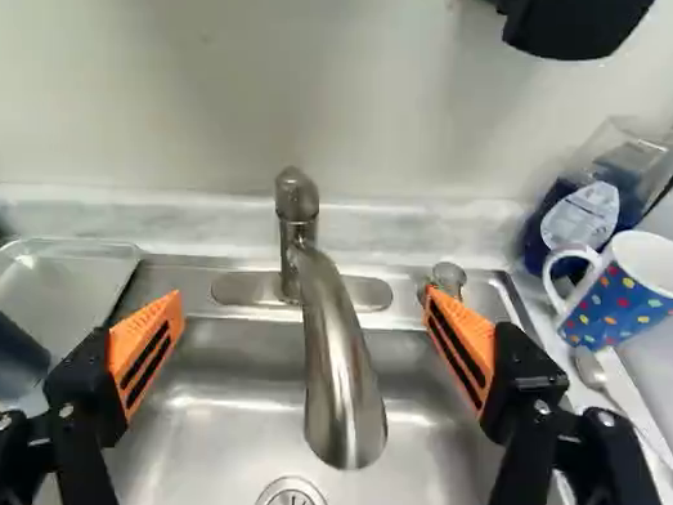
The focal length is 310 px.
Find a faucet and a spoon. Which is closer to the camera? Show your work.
Faucet: at (336, 383), depth ~ 18.1 cm
Spoon: at (593, 370), depth ~ 34.7 cm
Depths: 18.1 < 34.7
Closer to the camera: faucet
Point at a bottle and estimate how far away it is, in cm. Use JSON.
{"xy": [586, 217], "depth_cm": 34.5}
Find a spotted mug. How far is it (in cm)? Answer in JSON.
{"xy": [624, 291], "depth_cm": 29.6}
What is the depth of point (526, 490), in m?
0.08
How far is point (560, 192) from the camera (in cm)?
36.8
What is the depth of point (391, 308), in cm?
42.7
